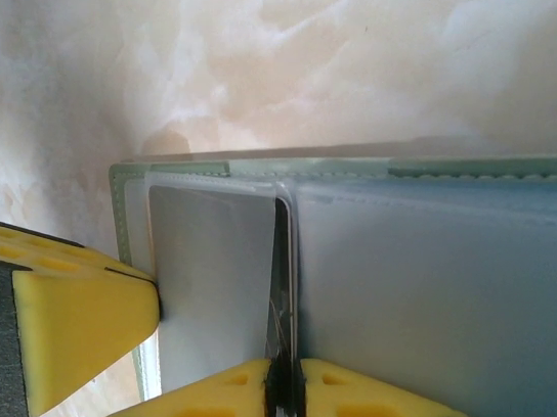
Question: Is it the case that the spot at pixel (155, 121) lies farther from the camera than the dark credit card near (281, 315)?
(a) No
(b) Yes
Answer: (b)

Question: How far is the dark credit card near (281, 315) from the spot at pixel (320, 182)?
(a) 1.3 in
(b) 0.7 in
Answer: (a)

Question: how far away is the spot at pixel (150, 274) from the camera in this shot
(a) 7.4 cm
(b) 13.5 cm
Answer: (b)

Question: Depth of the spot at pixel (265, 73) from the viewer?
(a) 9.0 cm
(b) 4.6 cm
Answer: (a)

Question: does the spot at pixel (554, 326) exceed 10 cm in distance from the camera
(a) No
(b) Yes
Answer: (a)

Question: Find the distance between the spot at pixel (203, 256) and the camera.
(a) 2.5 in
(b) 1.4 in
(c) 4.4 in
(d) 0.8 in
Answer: (c)

